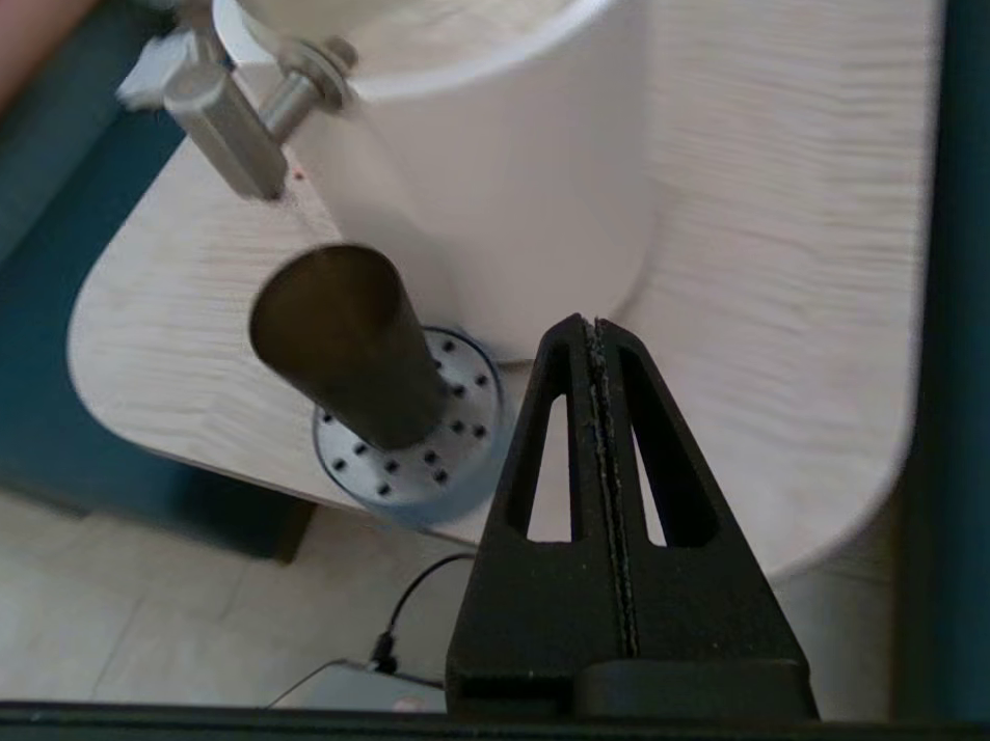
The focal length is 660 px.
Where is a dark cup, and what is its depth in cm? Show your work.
Pixel: (332, 332)
Edge pixels: (277, 272), (444, 403)
Size in pixels = sqrt((444 - 277)**2 + (403 - 272)**2) = 212 px
Physical size ~ 11.4 cm
Distance from the camera = focal length * physical size / size in pixels = 660 * 11.4 / 212 = 35.5 cm
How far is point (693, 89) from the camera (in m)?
0.554
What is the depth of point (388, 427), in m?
0.358
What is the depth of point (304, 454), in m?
0.454
